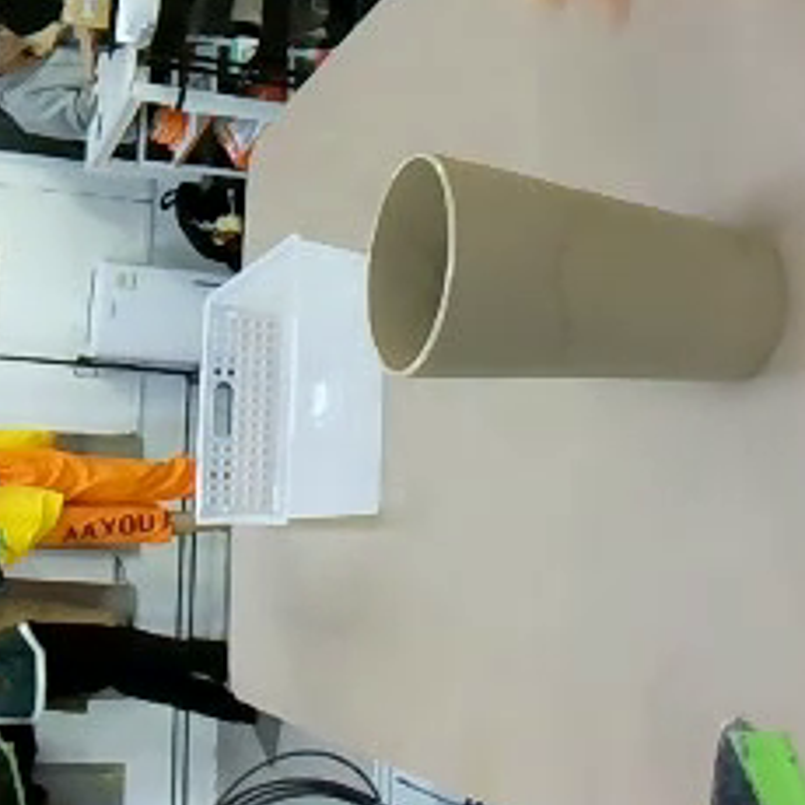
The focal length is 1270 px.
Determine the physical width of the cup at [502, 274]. 7 centimetres
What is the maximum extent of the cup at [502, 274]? 17 centimetres
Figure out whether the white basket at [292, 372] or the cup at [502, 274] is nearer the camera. the cup
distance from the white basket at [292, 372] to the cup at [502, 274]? 63 centimetres
